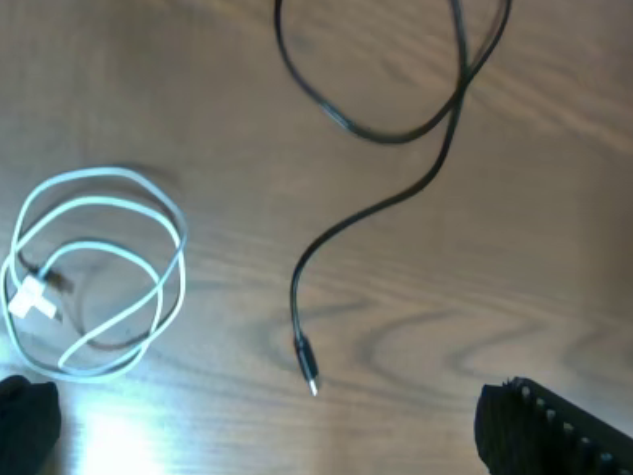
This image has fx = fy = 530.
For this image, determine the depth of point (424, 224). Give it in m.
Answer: 0.451 m
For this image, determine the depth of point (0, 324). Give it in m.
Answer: 0.326 m
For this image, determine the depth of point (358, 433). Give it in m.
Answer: 0.457 m
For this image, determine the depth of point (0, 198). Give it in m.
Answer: 0.314 m
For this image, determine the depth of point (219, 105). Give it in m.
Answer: 0.364 m
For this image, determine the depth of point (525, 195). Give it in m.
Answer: 0.493 m
